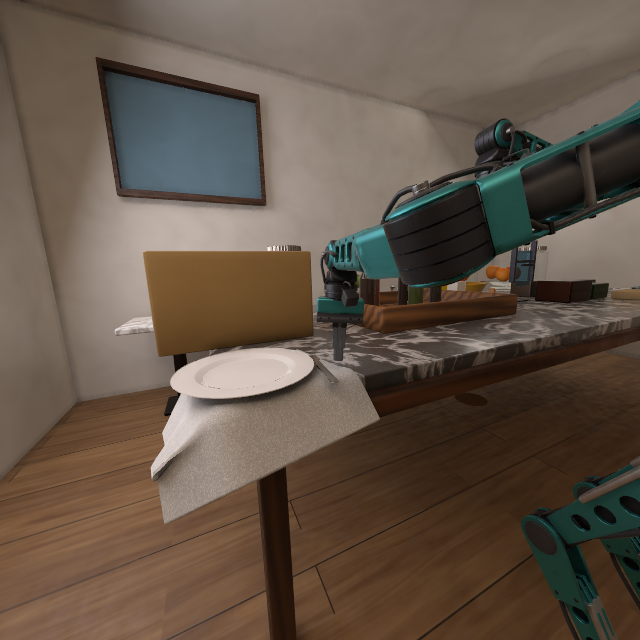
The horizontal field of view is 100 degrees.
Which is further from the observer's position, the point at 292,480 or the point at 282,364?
the point at 292,480

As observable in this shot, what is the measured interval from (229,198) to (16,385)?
184.7 cm

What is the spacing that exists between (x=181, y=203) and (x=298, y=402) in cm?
233.4

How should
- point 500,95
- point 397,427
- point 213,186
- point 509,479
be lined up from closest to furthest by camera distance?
1. point 509,479
2. point 397,427
3. point 213,186
4. point 500,95

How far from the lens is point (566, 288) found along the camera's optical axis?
1455mm

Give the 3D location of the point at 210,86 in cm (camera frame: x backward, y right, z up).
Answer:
(-209.1, -86.0, 183.4)

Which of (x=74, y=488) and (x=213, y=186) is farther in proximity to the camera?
(x=213, y=186)

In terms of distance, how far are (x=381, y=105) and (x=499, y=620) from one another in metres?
3.695

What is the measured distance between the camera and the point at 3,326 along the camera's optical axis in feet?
4.708

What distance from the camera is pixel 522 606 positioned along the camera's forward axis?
75.6cm

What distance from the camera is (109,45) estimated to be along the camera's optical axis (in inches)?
74.08

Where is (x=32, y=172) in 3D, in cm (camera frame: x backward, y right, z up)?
(-182.1, -196.7, 100.9)

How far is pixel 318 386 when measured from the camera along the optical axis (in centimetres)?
49.6

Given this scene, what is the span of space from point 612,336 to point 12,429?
2.755 m

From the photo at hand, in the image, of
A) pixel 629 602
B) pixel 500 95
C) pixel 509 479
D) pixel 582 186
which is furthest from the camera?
pixel 500 95

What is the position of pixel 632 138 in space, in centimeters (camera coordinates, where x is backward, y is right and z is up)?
(-22.2, 26.1, 15.2)

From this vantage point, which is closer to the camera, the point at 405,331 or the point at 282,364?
the point at 282,364

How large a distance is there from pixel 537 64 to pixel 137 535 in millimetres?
4259

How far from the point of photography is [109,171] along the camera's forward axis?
198.3 centimetres

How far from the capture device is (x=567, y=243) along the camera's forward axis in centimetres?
306.8

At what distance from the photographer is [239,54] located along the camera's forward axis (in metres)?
2.147

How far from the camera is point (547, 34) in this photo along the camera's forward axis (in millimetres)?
2056

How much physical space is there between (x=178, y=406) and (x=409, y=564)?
915 millimetres
